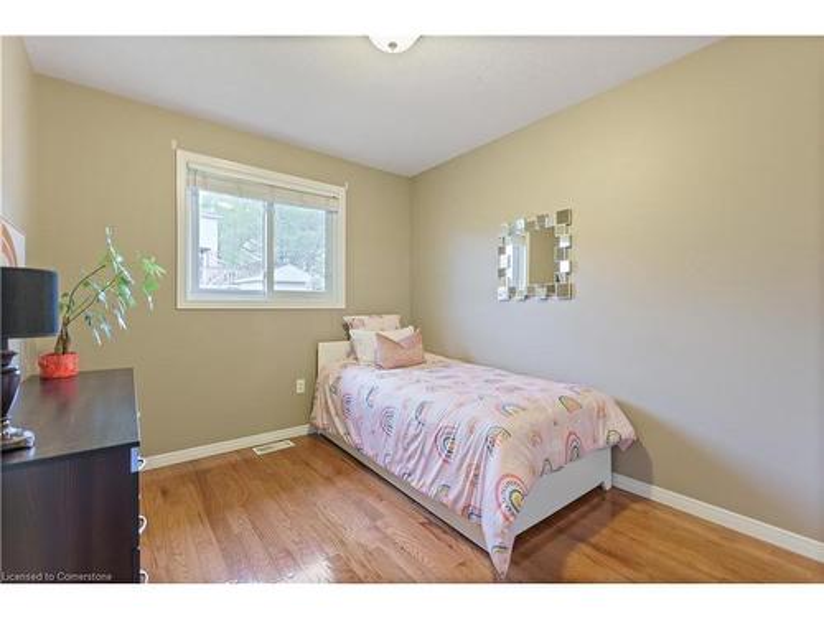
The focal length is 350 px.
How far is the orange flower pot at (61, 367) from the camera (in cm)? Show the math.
Edge pixels: (38, 366), (79, 365)
True size ≈ 19.2 cm
Size in the image = √((79 − 38)² + (366 − 365)²) = 41 px
Distance from the camera = focal length × true size / size in the image = 350 × 19.2 / 41 = 163.9 cm
